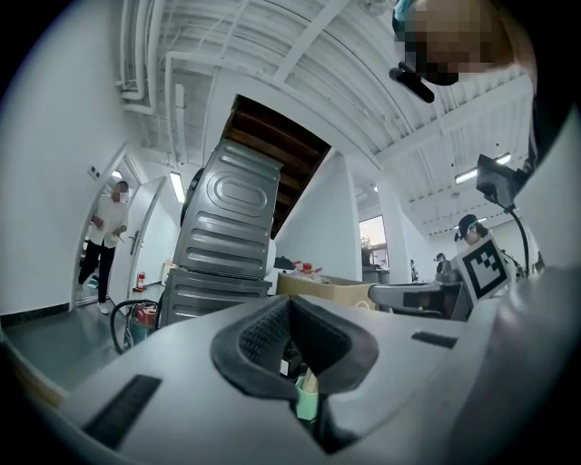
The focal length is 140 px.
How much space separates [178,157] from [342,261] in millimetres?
2563

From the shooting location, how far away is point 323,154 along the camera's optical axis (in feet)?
5.391

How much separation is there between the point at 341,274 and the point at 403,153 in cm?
180.7

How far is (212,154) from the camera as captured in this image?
0.694m

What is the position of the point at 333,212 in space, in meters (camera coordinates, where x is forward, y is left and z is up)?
(1.516, -0.494, 0.213)

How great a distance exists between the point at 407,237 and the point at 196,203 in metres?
2.242

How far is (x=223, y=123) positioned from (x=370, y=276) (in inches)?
93.24

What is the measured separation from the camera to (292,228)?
222.8cm

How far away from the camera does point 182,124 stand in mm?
1066

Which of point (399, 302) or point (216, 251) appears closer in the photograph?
point (399, 302)

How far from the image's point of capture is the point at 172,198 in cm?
253.7

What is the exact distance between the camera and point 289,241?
7.301ft

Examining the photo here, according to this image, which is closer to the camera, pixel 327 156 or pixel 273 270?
pixel 273 270

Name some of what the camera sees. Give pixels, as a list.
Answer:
- green cup [307, 400]

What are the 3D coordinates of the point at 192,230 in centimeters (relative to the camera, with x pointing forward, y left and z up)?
(56.9, 46.4, 0.7)

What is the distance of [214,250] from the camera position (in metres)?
0.609

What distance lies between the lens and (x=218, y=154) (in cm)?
70.9

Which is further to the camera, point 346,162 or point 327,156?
point 327,156
